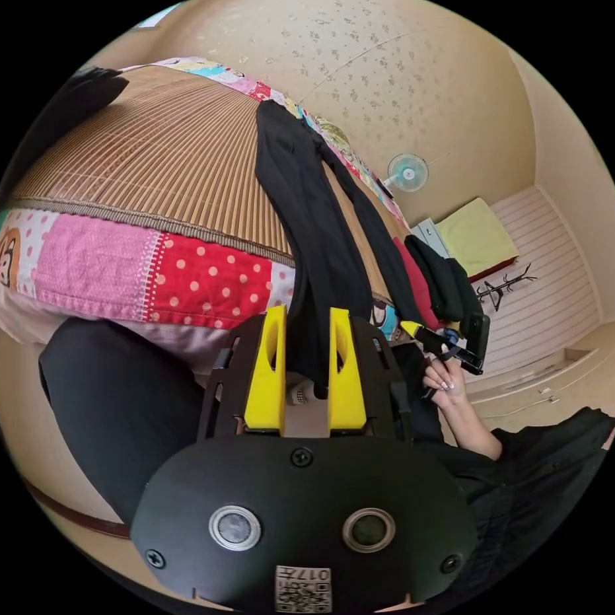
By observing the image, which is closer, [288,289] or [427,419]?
[288,289]

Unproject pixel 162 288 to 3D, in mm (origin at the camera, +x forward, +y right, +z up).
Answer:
(148, -140, 20)

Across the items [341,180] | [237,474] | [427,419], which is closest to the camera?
[237,474]

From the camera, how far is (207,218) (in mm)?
187

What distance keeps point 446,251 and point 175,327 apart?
3048 millimetres

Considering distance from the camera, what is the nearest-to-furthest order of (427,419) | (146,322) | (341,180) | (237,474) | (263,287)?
1. (237,474)
2. (146,322)
3. (263,287)
4. (427,419)
5. (341,180)

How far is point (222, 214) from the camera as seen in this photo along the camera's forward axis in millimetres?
203

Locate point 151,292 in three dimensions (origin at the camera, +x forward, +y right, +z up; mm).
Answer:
(141, -149, 15)

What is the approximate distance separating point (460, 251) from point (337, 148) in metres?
2.325

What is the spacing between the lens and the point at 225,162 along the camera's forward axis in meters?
0.246

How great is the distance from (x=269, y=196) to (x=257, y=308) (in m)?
0.197

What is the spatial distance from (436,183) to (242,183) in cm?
281.9

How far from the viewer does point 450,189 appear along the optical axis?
6.078 feet

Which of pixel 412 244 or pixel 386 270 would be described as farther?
pixel 412 244

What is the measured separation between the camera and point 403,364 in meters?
0.573

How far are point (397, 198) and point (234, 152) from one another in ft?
8.306

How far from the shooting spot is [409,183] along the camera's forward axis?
59.74 inches

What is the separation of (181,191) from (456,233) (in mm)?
3298

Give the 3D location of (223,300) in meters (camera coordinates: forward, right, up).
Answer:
(0.190, -0.091, 0.008)

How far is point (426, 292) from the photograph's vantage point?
0.659 meters

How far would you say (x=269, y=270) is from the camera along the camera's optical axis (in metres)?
0.228

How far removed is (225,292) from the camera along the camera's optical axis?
190 millimetres
